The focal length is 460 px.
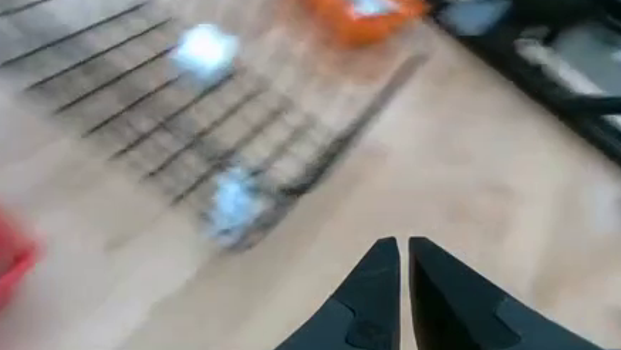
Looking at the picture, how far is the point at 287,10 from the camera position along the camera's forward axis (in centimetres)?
54.6

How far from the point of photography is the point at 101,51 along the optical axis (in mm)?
414

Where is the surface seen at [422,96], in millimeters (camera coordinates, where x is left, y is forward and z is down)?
(-136, 542, -95)

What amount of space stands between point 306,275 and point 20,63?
27.7cm

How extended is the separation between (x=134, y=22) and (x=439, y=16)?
0.417 m

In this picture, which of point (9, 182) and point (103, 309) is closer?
point (103, 309)

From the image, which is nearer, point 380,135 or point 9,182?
point 9,182

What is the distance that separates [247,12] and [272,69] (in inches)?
3.46

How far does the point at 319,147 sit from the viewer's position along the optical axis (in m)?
0.434

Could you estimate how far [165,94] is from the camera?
0.410m

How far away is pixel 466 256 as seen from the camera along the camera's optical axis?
41.6cm

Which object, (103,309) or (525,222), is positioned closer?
(103,309)

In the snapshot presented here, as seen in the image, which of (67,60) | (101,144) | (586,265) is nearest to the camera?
(101,144)

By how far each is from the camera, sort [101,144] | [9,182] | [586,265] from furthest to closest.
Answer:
[586,265], [101,144], [9,182]

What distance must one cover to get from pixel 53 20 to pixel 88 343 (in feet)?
0.926

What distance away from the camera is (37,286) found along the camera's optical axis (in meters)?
0.290

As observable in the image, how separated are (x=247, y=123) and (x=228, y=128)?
0.021 meters

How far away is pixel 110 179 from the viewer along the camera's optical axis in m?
0.346

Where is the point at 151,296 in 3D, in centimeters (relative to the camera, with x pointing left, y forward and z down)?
(10.1, 30.7, 7.8)

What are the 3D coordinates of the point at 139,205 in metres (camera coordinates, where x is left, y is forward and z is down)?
(0.120, 0.342, 0.022)

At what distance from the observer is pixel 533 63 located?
2.115 feet

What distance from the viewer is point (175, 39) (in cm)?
45.4

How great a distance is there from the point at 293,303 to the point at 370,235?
9.5 centimetres
